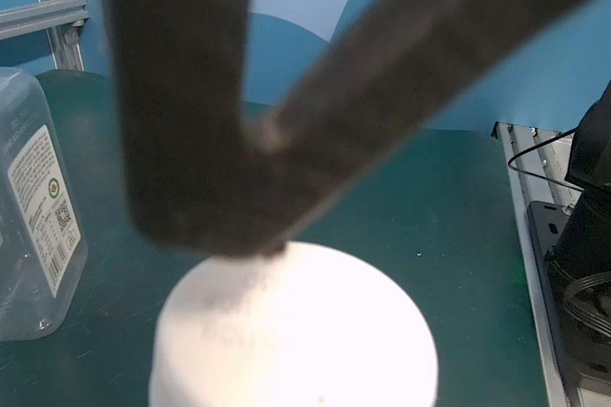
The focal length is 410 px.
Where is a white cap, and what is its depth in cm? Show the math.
Position in the image: (292, 392)
Endpoints: (153, 366), (434, 401)
Span in the image = √((434 − 153)² + (401 − 366)²) = 283 px
Real span ≈ 4.6 cm
Distance = focal length × real span ÷ span in the image = 410 × 4.6 ÷ 283 = 6.7 cm
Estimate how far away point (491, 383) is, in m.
0.242
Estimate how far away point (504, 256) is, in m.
0.332
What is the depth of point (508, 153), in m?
0.469
